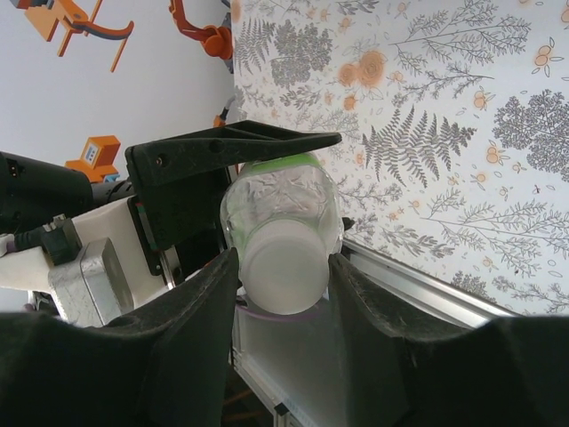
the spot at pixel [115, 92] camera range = 66.9 centimetres
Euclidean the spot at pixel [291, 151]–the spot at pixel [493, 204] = 27.6 centimetres
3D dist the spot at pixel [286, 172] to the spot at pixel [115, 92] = 62.8 centimetres
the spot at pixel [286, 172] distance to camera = 17.7 centimetres
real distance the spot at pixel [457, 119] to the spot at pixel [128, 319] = 40.4 centimetres
